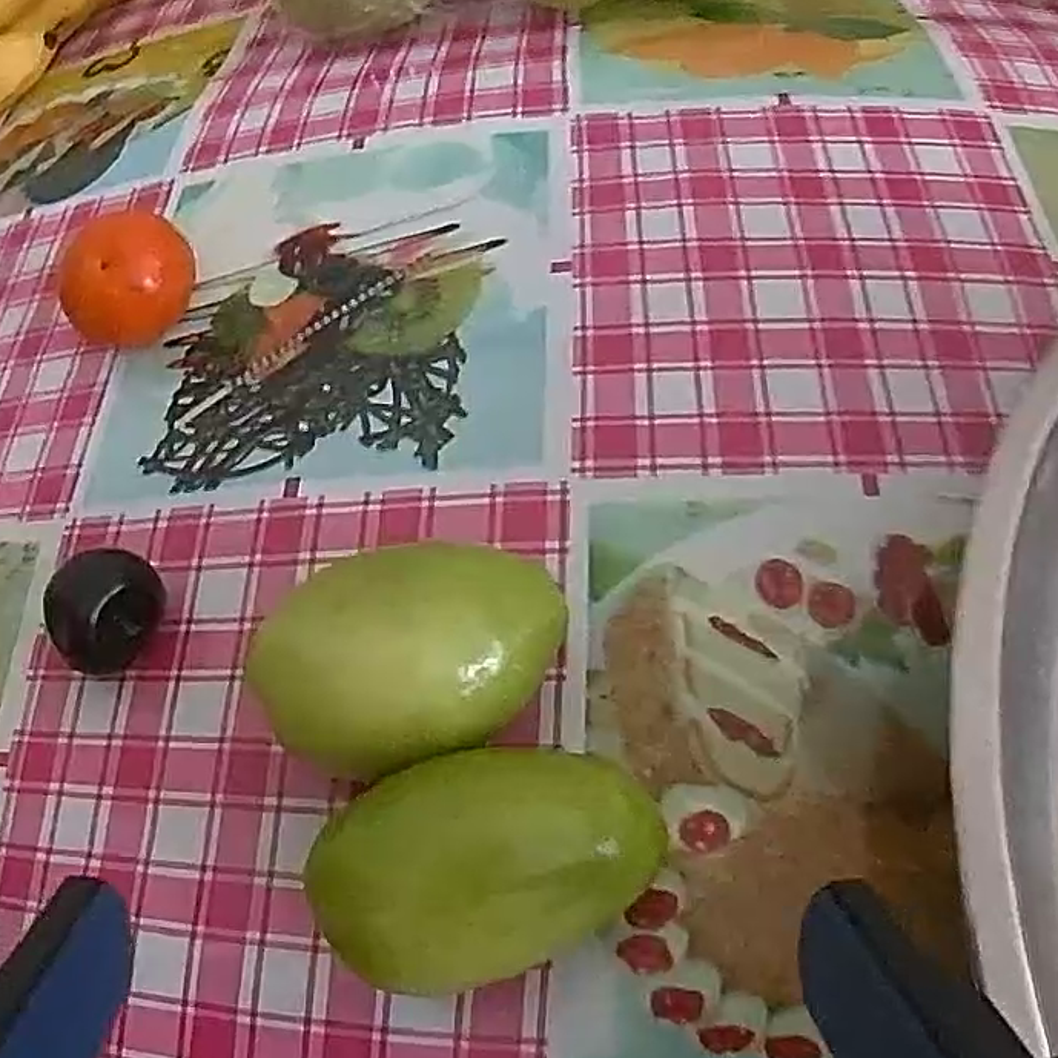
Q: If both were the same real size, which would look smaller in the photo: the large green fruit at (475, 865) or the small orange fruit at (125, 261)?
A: The small orange fruit
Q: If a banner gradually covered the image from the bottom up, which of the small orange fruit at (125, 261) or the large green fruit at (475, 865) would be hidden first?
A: The large green fruit
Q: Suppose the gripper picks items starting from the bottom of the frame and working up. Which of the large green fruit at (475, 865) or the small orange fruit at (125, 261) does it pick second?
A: The small orange fruit
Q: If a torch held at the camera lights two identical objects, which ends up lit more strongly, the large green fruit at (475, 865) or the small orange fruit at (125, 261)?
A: The large green fruit
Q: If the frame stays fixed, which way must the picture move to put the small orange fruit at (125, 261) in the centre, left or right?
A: Right
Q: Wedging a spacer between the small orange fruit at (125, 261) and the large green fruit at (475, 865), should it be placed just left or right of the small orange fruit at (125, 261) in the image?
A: Right
